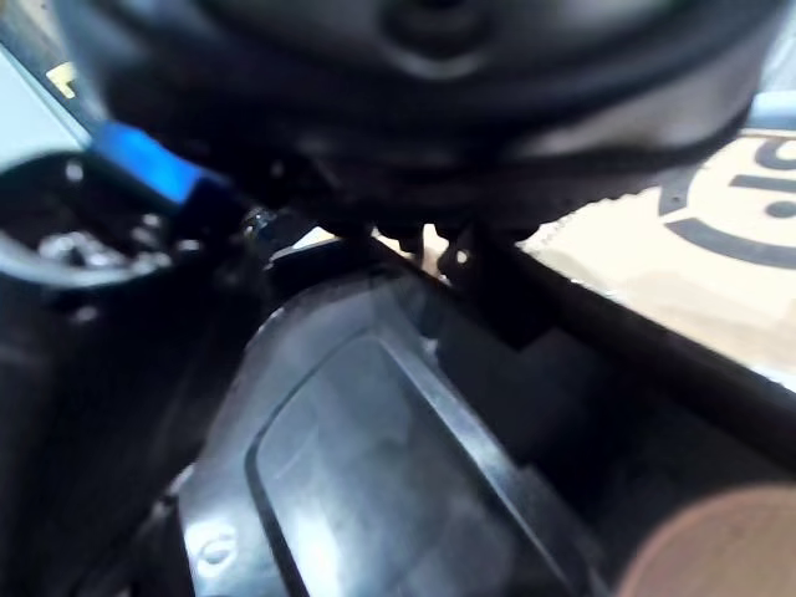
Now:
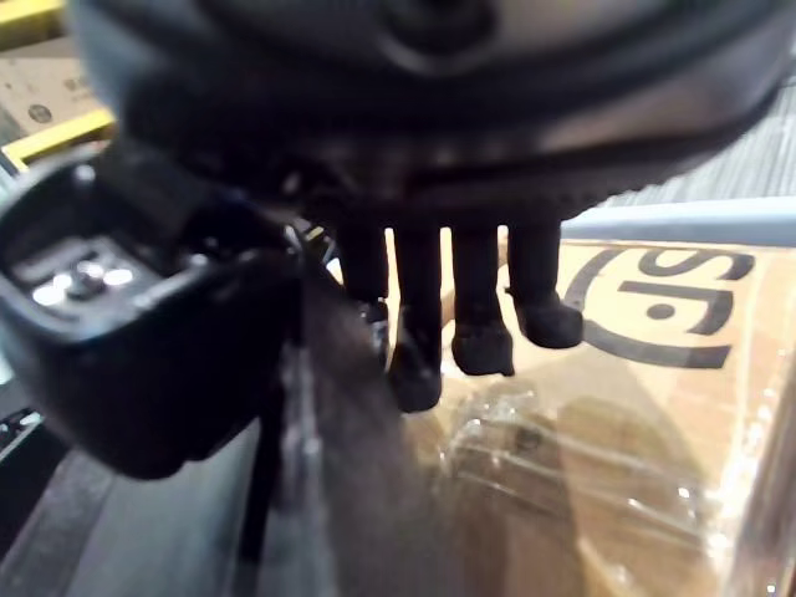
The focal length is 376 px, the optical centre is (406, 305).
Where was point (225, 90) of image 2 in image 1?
on the gripper
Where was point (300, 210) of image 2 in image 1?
on the gripper
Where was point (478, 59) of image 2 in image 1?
on the gripper
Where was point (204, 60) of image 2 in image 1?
on the gripper
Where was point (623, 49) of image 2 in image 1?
on the gripper
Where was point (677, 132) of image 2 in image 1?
on the gripper
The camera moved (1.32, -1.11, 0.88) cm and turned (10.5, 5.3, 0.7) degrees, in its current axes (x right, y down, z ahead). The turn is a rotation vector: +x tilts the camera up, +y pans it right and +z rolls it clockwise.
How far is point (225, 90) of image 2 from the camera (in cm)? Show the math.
Match in image 1: it moves with the camera, so can't triangulate
Estimated depth ≈ 4.6 cm
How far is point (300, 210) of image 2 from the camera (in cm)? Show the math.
Match in image 1: it moves with the camera, so can't triangulate
Estimated depth ≈ 6.5 cm
